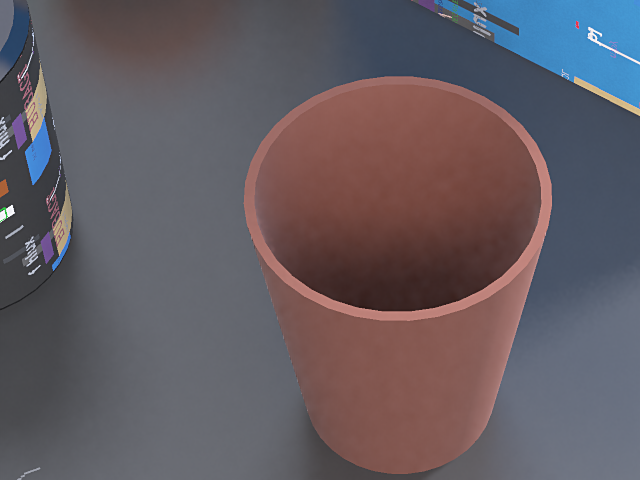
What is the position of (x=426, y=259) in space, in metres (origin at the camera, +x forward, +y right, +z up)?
(0.670, 0.034, -0.006)

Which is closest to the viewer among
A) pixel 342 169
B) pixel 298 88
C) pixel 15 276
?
pixel 342 169

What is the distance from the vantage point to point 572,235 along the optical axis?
0.71 meters

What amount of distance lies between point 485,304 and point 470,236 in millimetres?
79

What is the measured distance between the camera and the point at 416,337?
1.895ft

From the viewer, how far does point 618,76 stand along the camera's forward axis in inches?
28.89

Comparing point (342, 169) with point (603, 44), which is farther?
point (603, 44)

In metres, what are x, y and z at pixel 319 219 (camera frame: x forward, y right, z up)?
(0.646, 0.000, 0.006)

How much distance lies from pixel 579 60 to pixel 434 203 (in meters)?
0.12

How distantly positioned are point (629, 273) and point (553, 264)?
0.083 ft

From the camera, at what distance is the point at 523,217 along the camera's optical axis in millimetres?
615

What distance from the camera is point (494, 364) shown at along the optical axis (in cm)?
62.1

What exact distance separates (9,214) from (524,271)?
178 millimetres

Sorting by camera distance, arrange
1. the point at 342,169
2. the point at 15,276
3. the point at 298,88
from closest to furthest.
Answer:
1. the point at 342,169
2. the point at 15,276
3. the point at 298,88

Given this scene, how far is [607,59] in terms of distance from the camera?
2.399 feet

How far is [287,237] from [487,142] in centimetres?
6.7

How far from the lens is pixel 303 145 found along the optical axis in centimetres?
62.1

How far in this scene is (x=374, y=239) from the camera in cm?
66.5

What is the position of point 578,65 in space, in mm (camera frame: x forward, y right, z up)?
(744, 91, 62)

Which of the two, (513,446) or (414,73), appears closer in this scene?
(513,446)

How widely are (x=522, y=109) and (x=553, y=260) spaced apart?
6.7cm

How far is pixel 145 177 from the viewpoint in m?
0.73
